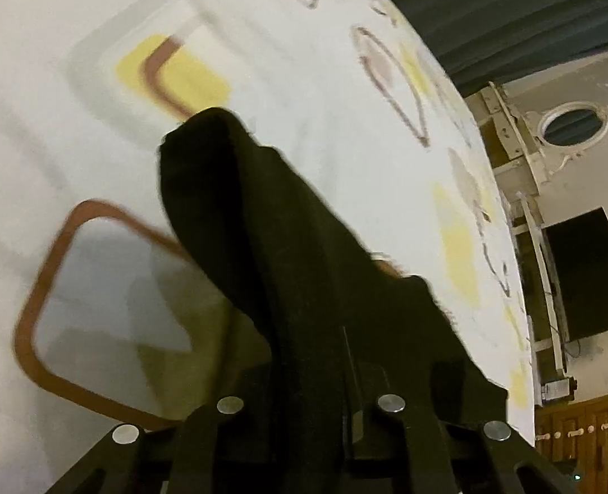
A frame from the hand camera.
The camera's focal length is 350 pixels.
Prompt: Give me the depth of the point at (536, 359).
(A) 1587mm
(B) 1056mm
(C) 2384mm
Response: A

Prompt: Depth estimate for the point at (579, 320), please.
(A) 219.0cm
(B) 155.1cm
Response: B

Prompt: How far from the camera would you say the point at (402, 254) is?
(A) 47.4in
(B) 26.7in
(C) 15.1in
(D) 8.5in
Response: C

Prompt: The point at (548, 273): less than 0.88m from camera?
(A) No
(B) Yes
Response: A

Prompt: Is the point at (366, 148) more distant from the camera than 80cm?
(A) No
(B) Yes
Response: A

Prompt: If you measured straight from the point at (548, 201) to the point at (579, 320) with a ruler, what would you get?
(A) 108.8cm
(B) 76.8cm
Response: A

